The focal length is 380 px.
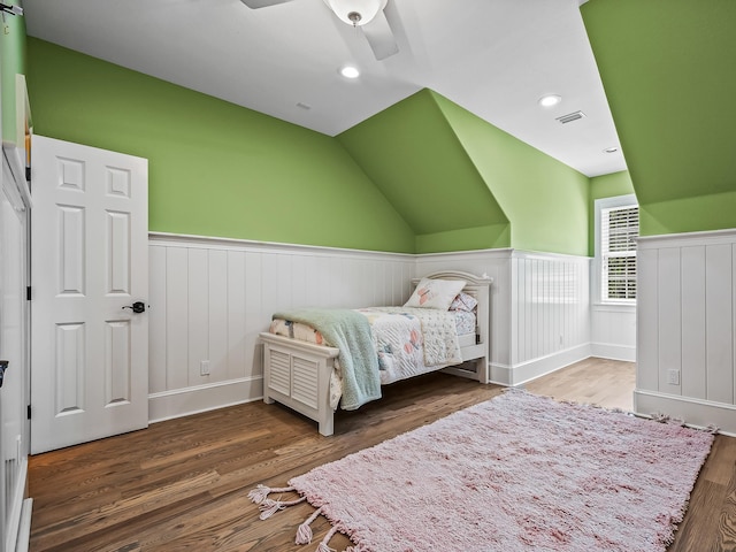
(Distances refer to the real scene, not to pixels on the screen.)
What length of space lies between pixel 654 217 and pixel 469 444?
2.25 metres

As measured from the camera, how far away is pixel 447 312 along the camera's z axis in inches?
144

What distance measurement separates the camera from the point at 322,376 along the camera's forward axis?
2.52m

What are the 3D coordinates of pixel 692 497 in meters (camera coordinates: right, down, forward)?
(1.55, 1.06, 1.81)

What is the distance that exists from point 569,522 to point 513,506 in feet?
0.73

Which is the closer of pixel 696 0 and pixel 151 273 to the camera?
pixel 696 0

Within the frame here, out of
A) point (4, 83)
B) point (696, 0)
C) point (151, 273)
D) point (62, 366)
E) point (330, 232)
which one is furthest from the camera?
point (330, 232)

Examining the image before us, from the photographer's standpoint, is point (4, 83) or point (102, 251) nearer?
point (4, 83)

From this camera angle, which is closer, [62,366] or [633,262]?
[62,366]

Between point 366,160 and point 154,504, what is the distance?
11.3ft

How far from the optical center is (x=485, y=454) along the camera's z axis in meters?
2.21

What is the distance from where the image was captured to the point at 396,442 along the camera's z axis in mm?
2379

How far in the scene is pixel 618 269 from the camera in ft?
16.5

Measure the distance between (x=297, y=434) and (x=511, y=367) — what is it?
2221mm

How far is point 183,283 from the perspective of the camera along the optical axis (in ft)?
9.56

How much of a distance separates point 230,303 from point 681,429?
341 centimetres

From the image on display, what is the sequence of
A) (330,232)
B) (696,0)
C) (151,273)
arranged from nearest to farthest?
(696,0)
(151,273)
(330,232)

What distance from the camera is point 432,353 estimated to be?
321 cm

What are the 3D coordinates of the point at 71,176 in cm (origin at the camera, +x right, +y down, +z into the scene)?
(-184, -62, 236)

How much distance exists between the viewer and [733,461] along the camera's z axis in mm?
2162

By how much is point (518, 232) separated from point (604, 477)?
98.9 inches

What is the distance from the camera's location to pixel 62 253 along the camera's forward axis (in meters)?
2.33

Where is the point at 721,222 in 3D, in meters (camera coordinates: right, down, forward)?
(2.45, -0.37, 2.63)
